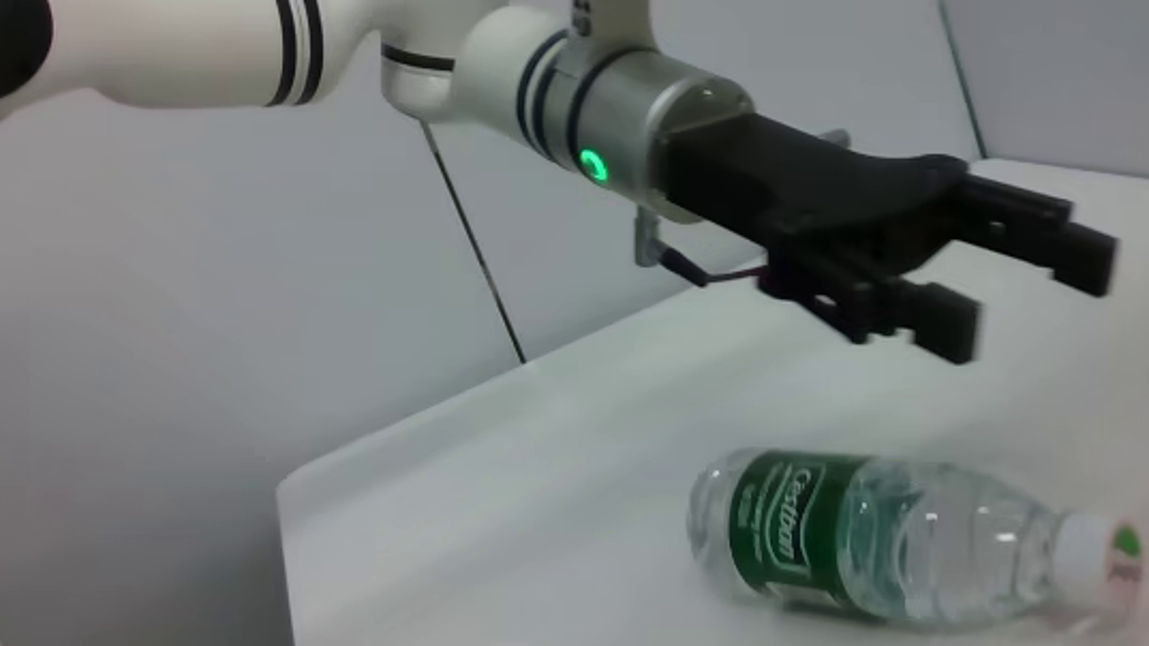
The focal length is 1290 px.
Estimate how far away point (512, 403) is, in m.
0.886
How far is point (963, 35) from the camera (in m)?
1.002
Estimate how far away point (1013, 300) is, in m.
0.752
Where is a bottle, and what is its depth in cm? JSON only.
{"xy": [910, 542], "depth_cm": 46.6}
